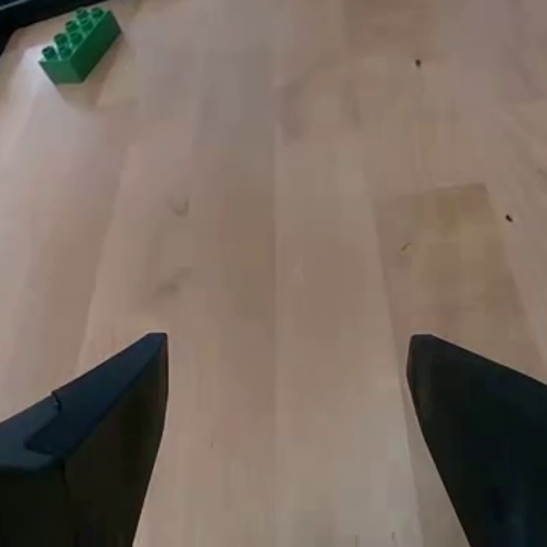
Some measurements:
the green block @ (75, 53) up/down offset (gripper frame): Up: 0.088 m
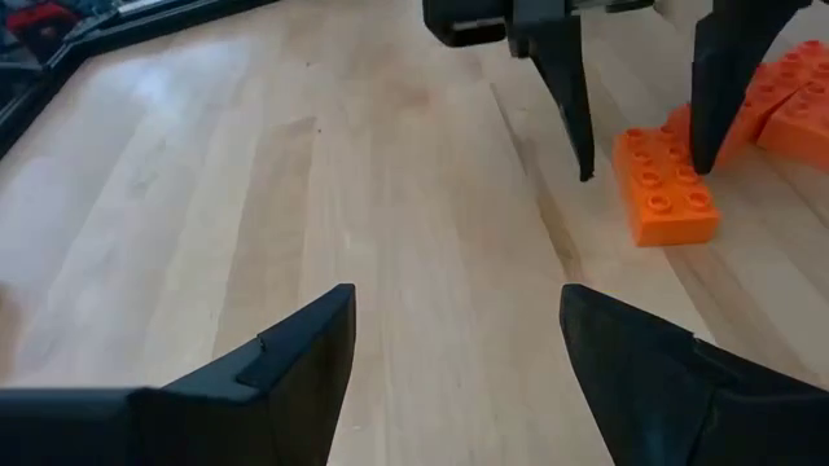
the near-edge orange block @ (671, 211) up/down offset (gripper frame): Up: 0.001 m
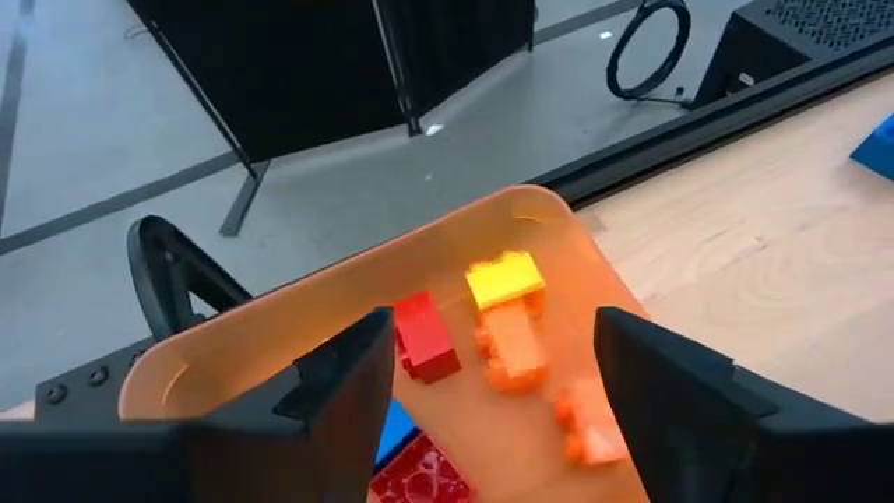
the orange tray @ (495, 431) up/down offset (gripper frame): Down: 0.087 m
